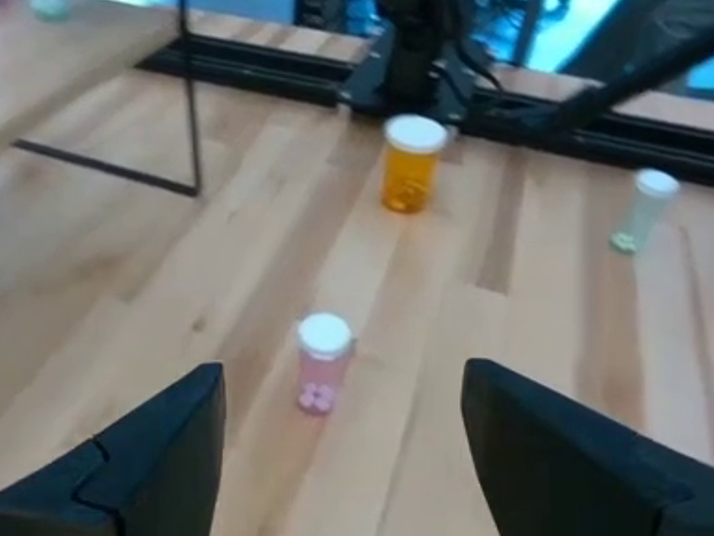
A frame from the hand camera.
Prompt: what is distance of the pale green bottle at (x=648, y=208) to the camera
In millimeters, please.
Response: 473

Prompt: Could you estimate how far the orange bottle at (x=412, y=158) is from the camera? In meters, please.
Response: 0.471

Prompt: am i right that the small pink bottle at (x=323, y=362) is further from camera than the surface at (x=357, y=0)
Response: No.

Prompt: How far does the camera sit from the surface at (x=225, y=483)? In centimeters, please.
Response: 31.1

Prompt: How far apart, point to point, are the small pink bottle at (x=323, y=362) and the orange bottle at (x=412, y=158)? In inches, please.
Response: 8.4

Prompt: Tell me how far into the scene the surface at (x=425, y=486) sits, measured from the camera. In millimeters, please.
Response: 325

